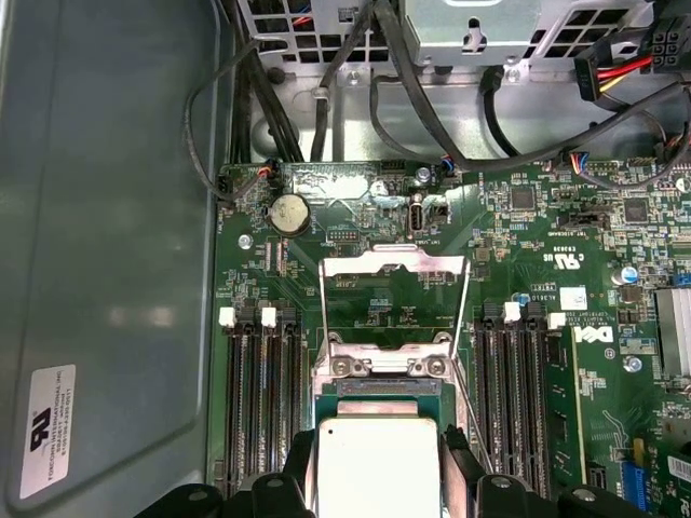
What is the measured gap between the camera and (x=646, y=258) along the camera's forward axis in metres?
0.217

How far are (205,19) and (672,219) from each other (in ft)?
0.861

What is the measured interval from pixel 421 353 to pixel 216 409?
0.106 m

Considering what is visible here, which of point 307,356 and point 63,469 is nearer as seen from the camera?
point 63,469

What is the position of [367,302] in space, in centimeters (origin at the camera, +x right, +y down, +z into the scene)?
(1.2, 1.9, 21.9)

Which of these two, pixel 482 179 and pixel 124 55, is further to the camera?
pixel 482 179

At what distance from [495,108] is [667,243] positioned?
11.6 cm

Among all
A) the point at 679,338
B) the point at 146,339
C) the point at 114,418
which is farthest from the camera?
the point at 679,338

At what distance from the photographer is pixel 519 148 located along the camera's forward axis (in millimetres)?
241

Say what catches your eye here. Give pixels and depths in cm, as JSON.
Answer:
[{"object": "cpu cover", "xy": [396, 260], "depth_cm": 17.2}]

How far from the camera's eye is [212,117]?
22.7 centimetres

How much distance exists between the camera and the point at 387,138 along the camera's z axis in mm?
239

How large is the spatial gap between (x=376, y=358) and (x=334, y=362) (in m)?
0.020

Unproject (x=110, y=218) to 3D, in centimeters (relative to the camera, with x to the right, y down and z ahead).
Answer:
(-7.6, -1.5, 13.8)

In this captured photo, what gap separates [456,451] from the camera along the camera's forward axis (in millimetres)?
137

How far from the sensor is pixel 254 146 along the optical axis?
25.1 centimetres

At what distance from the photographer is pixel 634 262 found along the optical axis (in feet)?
0.711

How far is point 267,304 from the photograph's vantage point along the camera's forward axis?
221 millimetres
